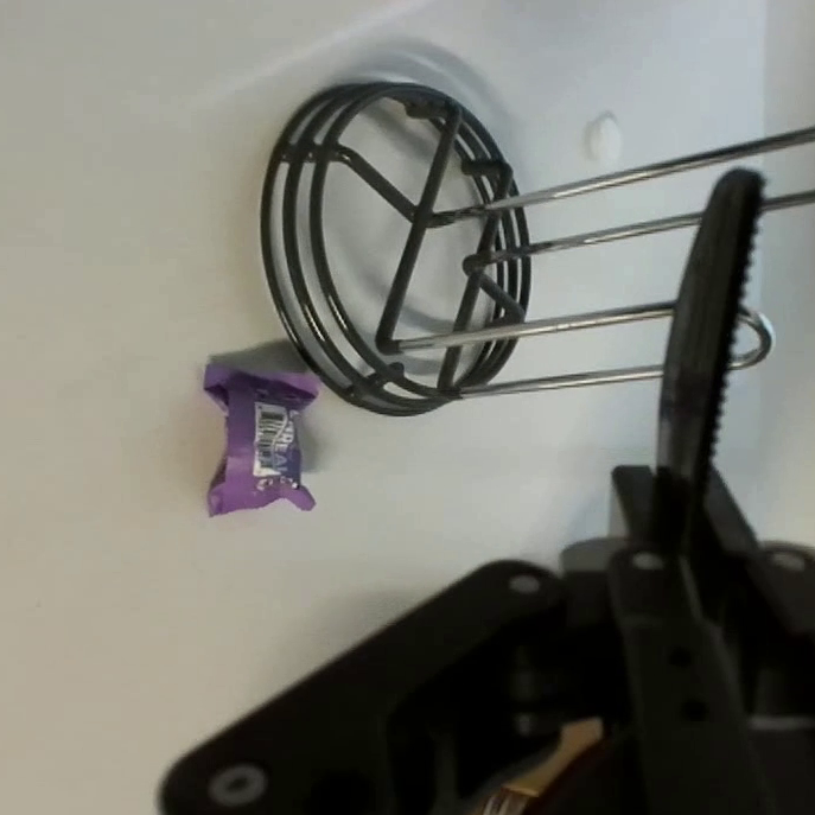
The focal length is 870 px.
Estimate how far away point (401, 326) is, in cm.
45.8
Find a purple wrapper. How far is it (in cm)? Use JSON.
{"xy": [266, 399], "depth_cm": 36.8}
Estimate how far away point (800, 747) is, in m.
0.092
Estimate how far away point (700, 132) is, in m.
0.746
